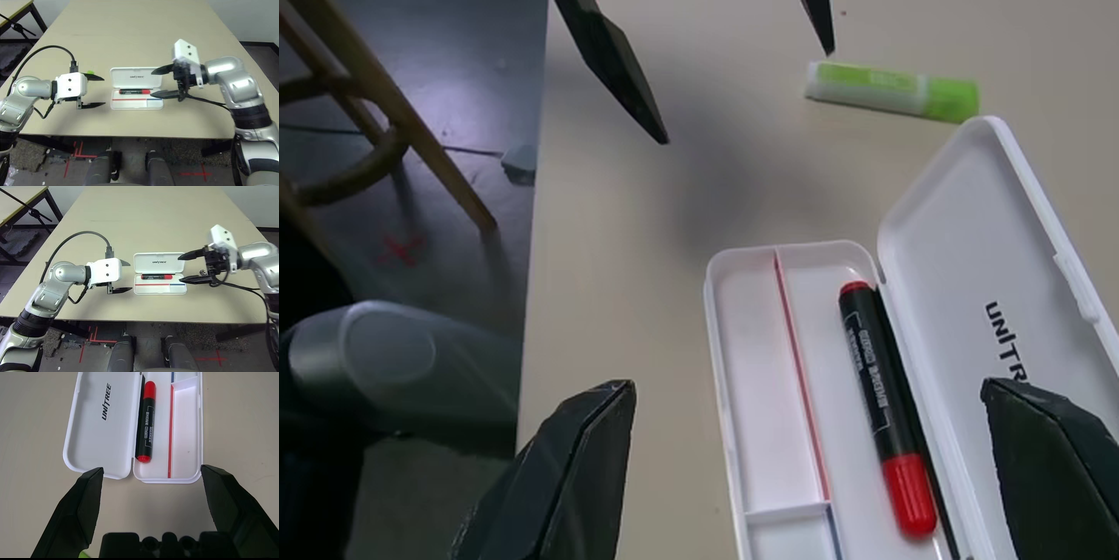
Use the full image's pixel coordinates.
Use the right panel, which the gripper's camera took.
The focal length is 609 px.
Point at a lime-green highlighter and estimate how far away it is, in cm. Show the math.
Position in the image: (891, 88)
Opposite edges: (808, 79), (979, 105)
Apparent size = sqrt((979 - 808)**2 + (105 - 79)**2) = 173 px
Actual size ~ 10.7 cm
Depth = focal length * actual size / apparent size = 609 * 10.7 / 173 = 37.7 cm
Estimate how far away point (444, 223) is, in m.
1.33
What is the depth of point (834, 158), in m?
0.35
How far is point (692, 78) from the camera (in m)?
0.38
